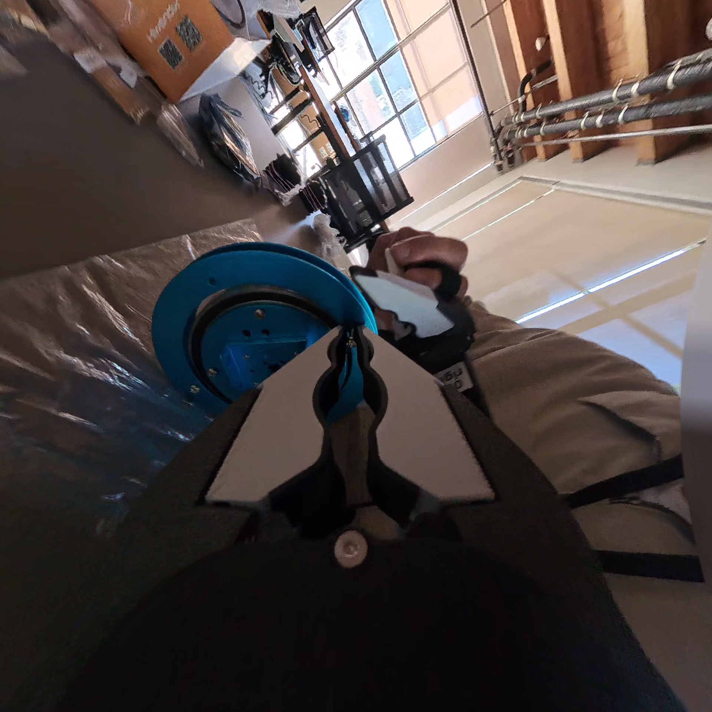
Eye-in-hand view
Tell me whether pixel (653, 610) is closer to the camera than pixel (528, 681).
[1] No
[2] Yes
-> 1
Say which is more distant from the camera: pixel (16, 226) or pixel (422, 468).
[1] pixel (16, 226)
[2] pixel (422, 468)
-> 1
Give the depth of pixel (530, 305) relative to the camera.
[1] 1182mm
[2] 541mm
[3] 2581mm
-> 3
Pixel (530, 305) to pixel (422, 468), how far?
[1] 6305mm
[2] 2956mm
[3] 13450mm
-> 2
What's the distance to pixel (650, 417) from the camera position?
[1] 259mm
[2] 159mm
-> 1
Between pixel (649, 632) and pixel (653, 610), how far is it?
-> 13mm
